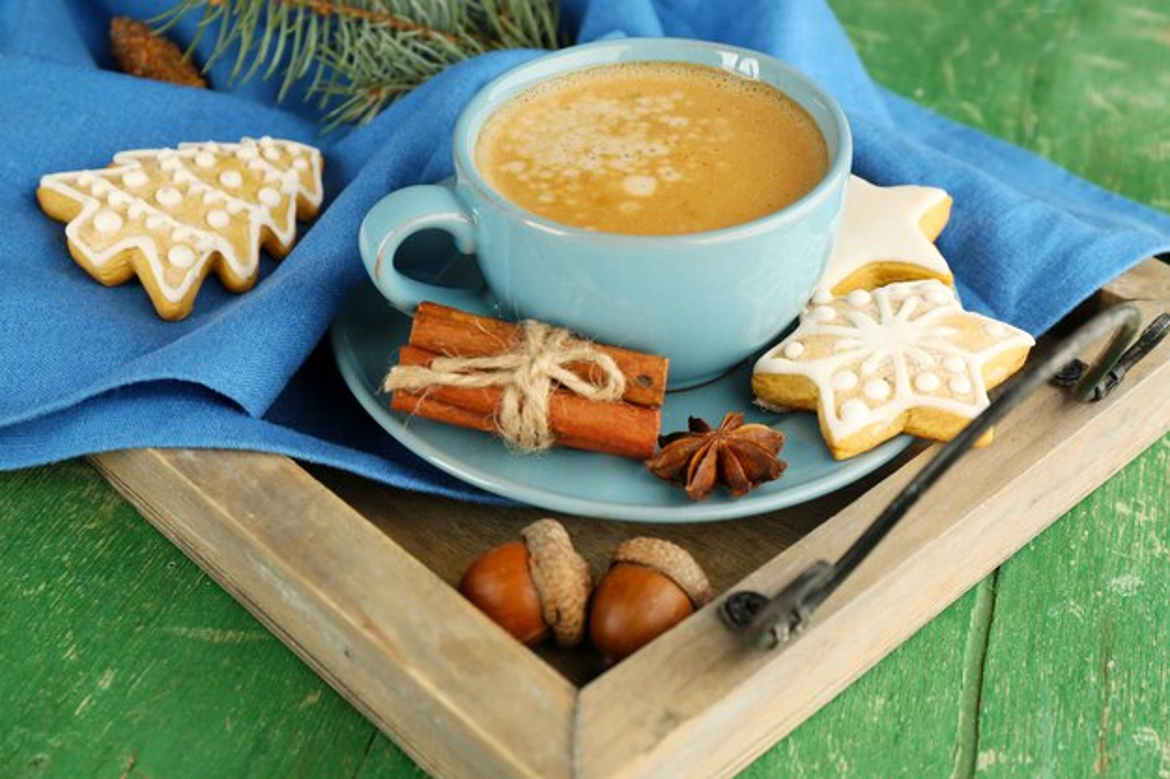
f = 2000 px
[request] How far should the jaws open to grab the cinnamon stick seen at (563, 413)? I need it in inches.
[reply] My estimate is 0.5 inches.
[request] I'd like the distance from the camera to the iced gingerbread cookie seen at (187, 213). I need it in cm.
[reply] It's about 58.2 centimeters away.
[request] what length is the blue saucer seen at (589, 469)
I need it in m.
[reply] It comes to about 0.140 meters.
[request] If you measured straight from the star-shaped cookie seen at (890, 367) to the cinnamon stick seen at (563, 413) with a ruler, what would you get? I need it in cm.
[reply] About 8.5 centimeters apart.
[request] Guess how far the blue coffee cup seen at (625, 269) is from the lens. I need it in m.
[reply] Its depth is about 0.497 meters.
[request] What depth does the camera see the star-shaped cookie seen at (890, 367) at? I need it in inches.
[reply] Maybe 20.1 inches.
